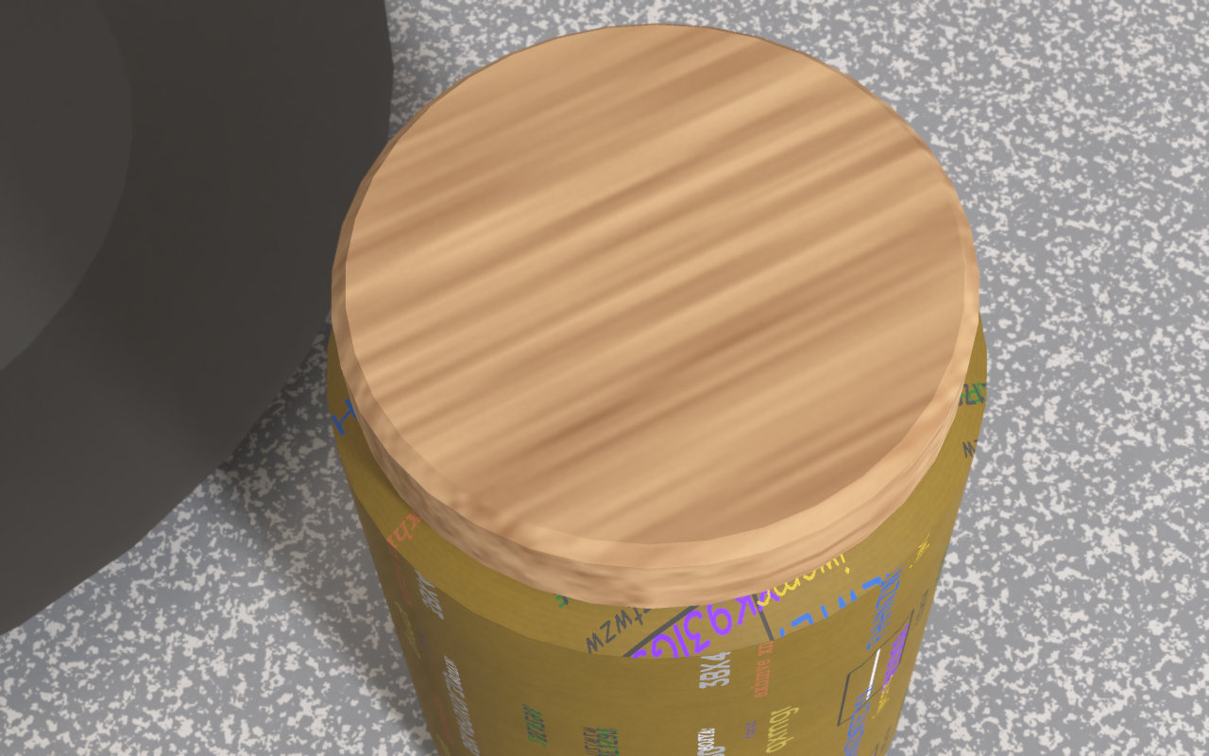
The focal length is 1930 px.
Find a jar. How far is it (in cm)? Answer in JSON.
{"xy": [657, 398], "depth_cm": 22.2}
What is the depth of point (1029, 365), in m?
0.368
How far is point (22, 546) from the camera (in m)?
0.338
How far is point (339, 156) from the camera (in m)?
0.377
